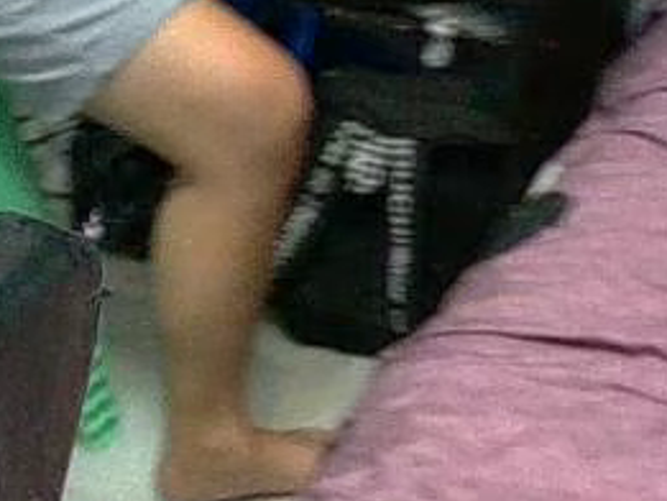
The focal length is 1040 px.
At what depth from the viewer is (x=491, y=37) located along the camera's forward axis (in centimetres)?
113.0

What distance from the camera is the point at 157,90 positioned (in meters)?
0.902

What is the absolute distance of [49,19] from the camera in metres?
0.866

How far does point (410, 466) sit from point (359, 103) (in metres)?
0.636

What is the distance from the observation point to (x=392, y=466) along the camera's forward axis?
0.611 m

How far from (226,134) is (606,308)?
0.374 m

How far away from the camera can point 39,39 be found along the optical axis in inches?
34.34

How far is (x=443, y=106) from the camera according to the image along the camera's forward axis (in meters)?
1.159

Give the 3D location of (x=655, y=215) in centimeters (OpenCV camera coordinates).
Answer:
(25.2, -2.7, 81.0)

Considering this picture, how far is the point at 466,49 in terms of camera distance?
1.154 m

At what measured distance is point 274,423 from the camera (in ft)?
4.008

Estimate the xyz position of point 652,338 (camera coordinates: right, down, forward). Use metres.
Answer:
(0.213, 0.059, 0.696)

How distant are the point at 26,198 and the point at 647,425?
0.648m

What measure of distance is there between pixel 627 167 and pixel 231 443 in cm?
48.2

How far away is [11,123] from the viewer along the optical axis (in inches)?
38.94

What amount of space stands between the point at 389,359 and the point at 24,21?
1.366 ft

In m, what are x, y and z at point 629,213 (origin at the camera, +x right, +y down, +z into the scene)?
(0.232, -0.029, 0.811)
